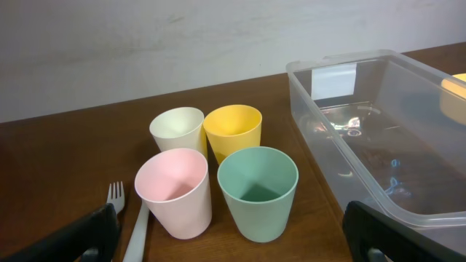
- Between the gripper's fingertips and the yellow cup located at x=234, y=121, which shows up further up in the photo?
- The yellow cup located at x=234, y=121.
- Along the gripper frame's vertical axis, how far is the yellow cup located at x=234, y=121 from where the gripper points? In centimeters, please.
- 6.7cm down.
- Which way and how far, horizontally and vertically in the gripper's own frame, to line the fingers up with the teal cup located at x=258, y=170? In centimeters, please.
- 2.8cm to the right, 8.6cm down.
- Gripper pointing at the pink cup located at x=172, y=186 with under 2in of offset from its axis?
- No.
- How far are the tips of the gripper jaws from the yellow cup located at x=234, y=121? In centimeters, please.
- 25.7cm.
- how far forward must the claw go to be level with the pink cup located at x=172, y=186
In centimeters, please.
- 15.8cm.
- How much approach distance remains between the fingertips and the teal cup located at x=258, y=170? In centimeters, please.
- 15.2cm.
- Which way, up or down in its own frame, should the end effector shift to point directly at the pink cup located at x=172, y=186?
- Down.
